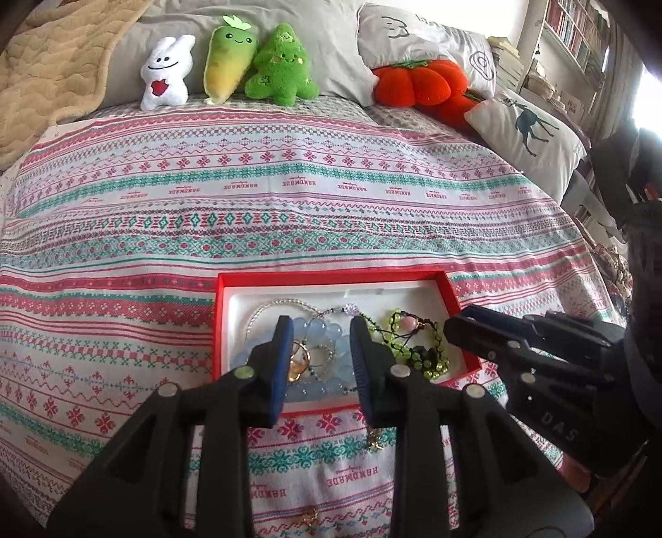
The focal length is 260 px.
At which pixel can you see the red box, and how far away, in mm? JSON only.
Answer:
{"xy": [453, 302], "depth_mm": 184}

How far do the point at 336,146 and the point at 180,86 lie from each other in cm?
37.3

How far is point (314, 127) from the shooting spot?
353mm

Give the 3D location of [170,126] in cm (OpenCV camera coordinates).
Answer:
(-22.3, -20.1, 29.2)

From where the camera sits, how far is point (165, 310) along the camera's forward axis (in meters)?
0.18

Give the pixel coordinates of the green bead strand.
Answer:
(397,327)

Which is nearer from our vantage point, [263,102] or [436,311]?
[436,311]

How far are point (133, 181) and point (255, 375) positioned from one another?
0.32 meters

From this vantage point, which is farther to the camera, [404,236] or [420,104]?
[420,104]

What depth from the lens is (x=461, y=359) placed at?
164mm

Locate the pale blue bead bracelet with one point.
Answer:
(327, 335)

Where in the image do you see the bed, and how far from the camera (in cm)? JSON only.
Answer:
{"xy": [290, 207], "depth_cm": 27.2}

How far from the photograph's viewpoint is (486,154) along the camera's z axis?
0.38 m

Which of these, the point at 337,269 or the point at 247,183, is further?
the point at 247,183

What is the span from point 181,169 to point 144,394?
26.6cm

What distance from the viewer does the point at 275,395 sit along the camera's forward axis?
73 mm

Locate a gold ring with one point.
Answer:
[300, 362]

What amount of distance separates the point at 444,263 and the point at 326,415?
0.677 ft

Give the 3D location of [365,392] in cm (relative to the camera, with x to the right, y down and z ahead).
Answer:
(1.5, 4.4, 7.7)

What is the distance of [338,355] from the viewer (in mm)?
158

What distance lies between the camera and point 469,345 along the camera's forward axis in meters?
0.12

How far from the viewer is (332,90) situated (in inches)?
22.75
